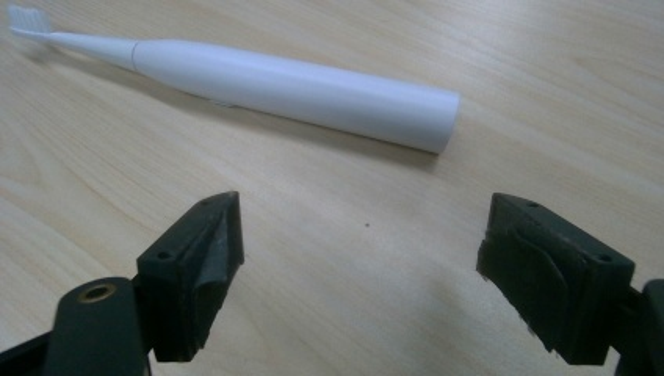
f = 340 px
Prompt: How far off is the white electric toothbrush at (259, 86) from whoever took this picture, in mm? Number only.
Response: 148

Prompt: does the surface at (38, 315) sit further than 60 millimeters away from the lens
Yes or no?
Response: yes

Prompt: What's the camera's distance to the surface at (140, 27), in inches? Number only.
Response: 7.7

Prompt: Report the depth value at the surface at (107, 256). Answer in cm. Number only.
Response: 13.5

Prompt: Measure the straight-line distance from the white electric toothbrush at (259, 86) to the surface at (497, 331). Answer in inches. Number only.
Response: 5.3

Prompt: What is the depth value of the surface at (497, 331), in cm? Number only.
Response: 12.4

